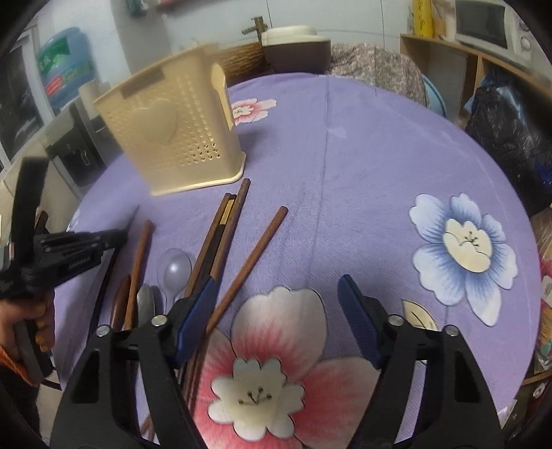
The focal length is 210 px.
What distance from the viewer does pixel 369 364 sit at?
0.104 m

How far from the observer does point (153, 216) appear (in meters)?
0.228

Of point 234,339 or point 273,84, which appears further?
point 273,84

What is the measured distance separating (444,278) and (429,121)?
0.302 meters

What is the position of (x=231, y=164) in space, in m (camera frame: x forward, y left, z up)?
(0.227, 0.051, 0.065)

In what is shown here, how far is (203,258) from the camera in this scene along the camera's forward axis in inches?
6.66

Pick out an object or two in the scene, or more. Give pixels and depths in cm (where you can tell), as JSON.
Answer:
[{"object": "holder", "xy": [176, 138], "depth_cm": 19.0}, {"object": "single brown chopstick", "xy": [255, 256], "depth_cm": 16.9}, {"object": "microwave", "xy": [490, 28]}, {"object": "round table", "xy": [362, 155], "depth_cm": 23.5}]

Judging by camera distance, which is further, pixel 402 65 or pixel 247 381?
pixel 402 65

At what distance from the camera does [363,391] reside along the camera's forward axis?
0.094m

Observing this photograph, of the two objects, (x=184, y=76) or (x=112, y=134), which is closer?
(x=184, y=76)

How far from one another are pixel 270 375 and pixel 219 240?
11.7 cm

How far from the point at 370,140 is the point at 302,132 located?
0.099 metres

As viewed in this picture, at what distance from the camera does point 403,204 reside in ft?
0.588

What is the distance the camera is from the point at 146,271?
177 mm

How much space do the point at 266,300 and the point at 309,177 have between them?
0.137 metres

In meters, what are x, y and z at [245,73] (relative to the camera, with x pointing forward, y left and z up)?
(0.674, 0.121, 0.581)

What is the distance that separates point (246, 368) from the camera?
11.7 centimetres

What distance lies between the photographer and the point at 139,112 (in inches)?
6.22
